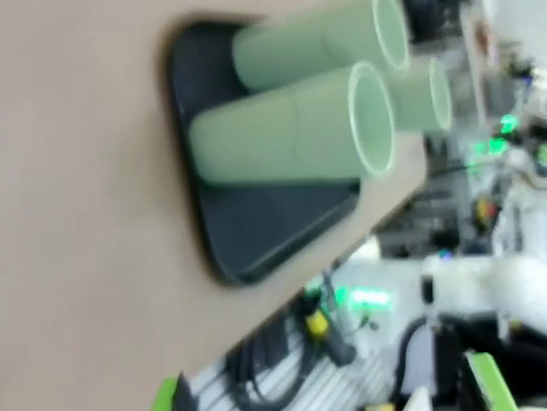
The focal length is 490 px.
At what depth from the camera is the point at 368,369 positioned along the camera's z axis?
104.9 cm

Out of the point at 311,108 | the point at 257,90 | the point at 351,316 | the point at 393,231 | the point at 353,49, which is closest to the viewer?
the point at 311,108

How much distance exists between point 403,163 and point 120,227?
0.670 meters

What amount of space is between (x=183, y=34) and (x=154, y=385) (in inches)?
11.74

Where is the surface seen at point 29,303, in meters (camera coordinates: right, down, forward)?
(-0.156, 0.063, 0.287)

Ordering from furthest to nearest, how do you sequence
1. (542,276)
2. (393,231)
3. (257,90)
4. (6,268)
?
(393,231)
(542,276)
(257,90)
(6,268)

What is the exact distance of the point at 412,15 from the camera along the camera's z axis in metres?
2.760

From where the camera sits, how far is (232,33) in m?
0.488

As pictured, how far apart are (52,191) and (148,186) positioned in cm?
8.9

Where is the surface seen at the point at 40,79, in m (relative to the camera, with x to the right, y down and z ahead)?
(-0.158, -0.084, 0.303)

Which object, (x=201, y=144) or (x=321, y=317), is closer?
(x=201, y=144)

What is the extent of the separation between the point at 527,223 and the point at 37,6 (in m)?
2.482

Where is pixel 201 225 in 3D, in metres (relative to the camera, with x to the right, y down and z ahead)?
(-0.063, 0.018, 0.431)

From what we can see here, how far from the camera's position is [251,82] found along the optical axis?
490mm

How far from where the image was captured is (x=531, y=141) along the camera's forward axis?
2.791ft

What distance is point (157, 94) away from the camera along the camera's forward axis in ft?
1.304

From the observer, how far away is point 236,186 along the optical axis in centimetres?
47.8

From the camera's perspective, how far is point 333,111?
1.110ft

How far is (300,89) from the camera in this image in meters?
0.363

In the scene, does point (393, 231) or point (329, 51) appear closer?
point (329, 51)

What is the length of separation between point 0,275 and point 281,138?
218 millimetres

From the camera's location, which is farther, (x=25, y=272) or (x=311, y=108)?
(x=311, y=108)

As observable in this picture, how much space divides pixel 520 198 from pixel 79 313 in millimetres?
2534
